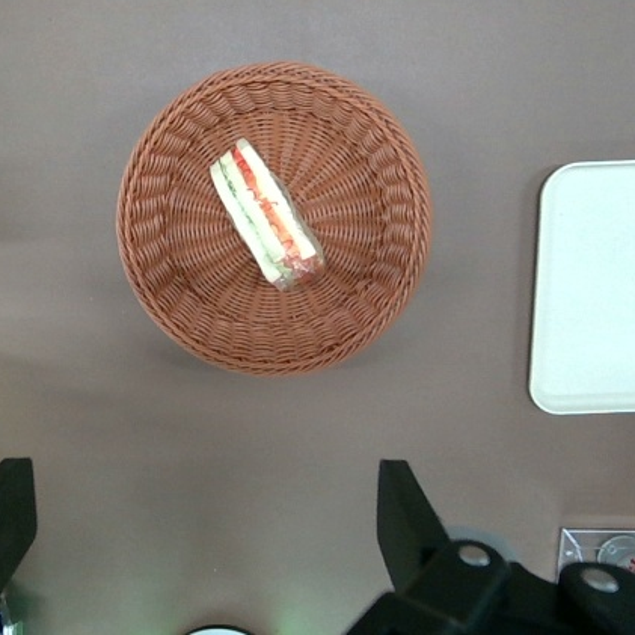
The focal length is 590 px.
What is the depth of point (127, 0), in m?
0.561
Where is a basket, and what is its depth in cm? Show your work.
Pixel: (346, 160)
Opposite edges: (164, 330), (385, 109)
Span in the image = sqrt((385 - 164)^2 + (330 - 109)^2) = 313 px
Actual span ≈ 29.2 cm
Depth = focal length * actual span / span in the image = 590 * 29.2 / 313 = 55.0 cm
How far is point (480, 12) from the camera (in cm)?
55.1
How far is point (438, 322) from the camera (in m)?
0.618
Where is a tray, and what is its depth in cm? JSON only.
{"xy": [634, 273], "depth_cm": 59.6}
